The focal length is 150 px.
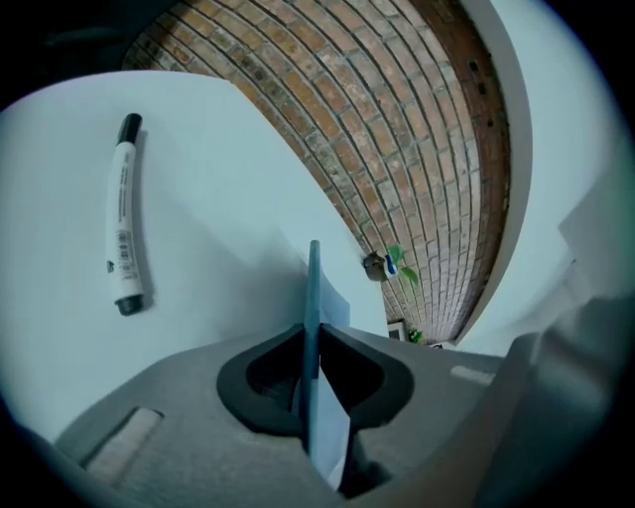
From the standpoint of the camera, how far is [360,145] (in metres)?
0.380

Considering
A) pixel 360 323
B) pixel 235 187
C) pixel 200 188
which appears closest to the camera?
pixel 200 188

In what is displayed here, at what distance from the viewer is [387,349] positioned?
66mm

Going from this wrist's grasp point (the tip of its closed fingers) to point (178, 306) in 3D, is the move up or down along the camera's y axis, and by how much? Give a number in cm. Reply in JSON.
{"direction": "up", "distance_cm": 2.1}

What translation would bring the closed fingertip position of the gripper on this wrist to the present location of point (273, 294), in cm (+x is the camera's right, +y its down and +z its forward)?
(-4.6, -1.3, 2.6)

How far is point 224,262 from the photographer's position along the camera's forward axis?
10.6 centimetres

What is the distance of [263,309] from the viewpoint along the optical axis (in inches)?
4.72

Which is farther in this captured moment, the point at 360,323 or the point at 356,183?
the point at 356,183

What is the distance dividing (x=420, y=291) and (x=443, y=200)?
2.115 feet

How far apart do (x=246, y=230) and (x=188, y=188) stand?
0.207ft

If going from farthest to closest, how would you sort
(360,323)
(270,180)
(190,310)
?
(360,323), (270,180), (190,310)

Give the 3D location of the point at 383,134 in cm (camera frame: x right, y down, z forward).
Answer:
(20.2, -34.0, 34.8)

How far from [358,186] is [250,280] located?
47.3 centimetres

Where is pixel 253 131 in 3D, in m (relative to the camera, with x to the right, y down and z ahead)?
(-0.102, -0.203, 0.204)

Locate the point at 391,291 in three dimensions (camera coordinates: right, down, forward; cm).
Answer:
(49.3, 25.5, 87.8)

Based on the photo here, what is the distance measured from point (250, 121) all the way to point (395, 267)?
491 millimetres

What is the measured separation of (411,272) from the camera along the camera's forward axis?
1.232 feet

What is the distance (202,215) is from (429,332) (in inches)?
90.74

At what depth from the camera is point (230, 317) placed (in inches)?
3.72

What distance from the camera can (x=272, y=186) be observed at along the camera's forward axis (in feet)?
0.645

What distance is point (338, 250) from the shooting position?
0.320m

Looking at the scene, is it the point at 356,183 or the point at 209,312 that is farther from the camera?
the point at 356,183

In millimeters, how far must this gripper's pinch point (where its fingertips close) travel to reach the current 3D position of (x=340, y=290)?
155

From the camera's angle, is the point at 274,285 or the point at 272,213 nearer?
the point at 274,285

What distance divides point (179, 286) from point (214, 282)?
0.025 m

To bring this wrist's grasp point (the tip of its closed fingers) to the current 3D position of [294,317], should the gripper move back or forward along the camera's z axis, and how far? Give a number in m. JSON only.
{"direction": "forward", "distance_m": 0.035}

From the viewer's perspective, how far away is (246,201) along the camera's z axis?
14.7 centimetres
